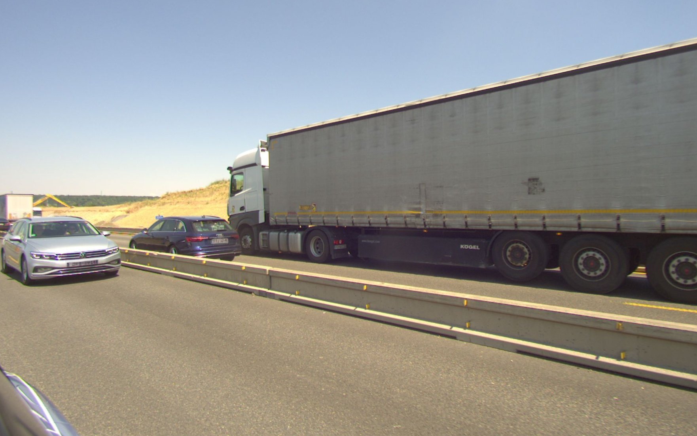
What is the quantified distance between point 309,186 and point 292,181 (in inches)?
32.2

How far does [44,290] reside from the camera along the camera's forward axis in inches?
315

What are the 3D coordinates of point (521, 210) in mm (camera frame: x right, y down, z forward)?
(3360, -147, 7615)

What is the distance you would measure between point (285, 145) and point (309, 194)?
5.74 ft

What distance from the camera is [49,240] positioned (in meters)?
10.1

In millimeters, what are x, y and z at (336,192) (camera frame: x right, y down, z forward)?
(-320, -685, 10904)

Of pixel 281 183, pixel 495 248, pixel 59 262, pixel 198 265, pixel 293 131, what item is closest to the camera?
pixel 495 248

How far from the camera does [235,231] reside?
10633 millimetres

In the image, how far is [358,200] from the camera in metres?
10.4

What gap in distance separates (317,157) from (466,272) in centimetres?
520

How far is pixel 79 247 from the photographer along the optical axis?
10129mm

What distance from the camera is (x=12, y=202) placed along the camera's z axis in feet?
155

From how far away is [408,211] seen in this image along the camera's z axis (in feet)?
30.8

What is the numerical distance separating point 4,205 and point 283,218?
50.5m

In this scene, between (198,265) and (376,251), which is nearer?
(198,265)

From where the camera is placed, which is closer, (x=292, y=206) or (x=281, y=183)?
(x=292, y=206)

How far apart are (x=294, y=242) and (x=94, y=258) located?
5.33 metres

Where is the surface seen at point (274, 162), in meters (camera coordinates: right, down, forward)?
(-2.40, -1.75, 12.83)

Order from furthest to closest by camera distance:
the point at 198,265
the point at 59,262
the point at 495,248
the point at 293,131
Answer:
the point at 293,131 > the point at 59,262 > the point at 198,265 > the point at 495,248

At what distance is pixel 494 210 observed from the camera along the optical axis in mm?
7946

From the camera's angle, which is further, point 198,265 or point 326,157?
point 326,157

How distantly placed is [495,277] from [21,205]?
57734mm

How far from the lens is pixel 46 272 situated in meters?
10.4
